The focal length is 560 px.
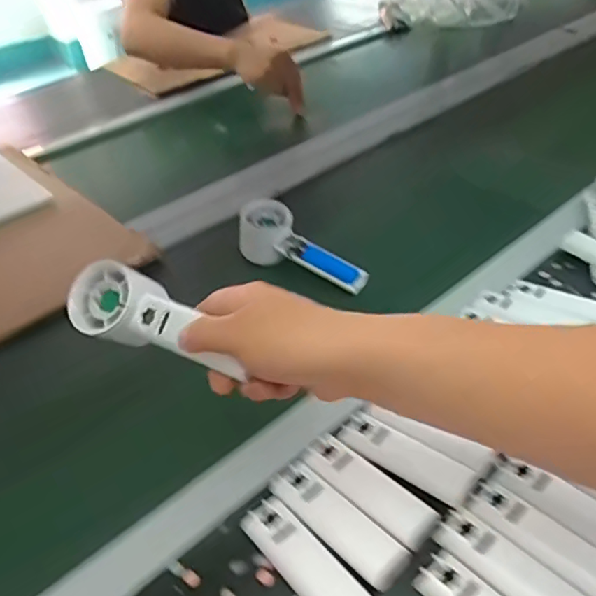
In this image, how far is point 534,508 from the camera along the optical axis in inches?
15.57

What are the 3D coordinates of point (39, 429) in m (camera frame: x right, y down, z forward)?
(-0.322, 0.164, 0.693)

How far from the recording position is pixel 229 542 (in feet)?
1.31

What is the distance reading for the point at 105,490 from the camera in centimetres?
71.7

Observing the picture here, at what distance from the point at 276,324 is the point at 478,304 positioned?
300 millimetres

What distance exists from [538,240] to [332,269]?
265mm

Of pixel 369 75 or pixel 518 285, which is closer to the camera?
pixel 518 285

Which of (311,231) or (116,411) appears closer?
(116,411)

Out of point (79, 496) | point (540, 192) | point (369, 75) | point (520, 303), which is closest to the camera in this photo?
point (520, 303)

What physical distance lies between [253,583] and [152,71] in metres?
1.08

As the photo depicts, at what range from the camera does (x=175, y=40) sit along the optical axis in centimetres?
105.5

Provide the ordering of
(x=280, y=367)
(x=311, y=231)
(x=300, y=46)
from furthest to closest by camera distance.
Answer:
(x=300, y=46), (x=311, y=231), (x=280, y=367)

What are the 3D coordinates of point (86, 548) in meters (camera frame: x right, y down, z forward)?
(-0.257, 0.304, 0.676)

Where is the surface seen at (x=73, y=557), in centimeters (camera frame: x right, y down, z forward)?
(-26.8, 30.9, 66.1)

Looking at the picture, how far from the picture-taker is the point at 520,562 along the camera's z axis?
36.6cm

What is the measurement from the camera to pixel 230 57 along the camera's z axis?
3.317 feet

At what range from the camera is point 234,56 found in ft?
3.31

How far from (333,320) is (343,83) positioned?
4.552ft

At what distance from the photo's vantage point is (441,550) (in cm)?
38.2

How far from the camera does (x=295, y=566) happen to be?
1.233 feet

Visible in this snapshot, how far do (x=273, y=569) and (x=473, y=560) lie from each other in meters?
0.14

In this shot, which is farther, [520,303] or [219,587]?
[520,303]

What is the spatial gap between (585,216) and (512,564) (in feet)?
1.51
